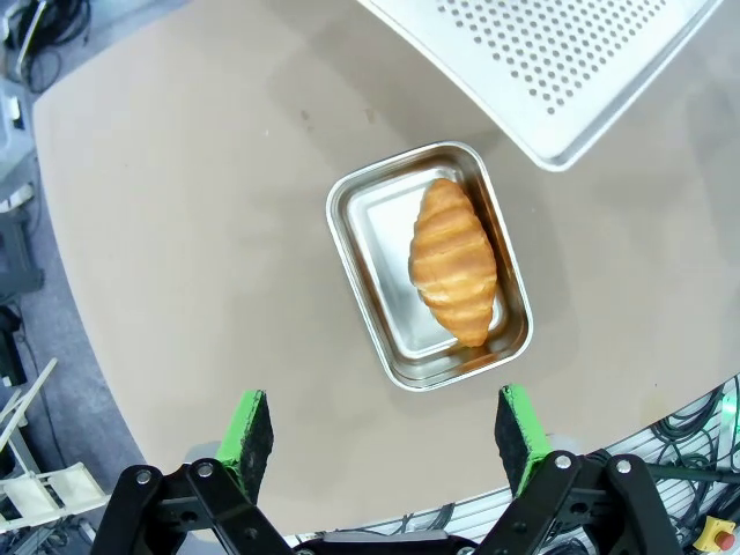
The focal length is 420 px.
Q1. Depth ordering question: the spot at pixel (x=445, y=168) in front of the spot at pixel (x=36, y=429) relative to the camera? Return a boolean.
A1. True

Q2. distance camera the spot at pixel (x=56, y=394)
A rough figure will do. Say it as you would aloud.
A2. One hundred thirty-three centimetres

Q3. I want to know how far the spot at pixel (x=355, y=215) is from the camera. A rough figure will do. Say it as you would aloud.
A3. Thirty-seven centimetres

Q4. What's the depth to the spot at pixel (x=80, y=199)? A rough figure will do. Say it as you would aloud.
A4. Thirty-eight centimetres

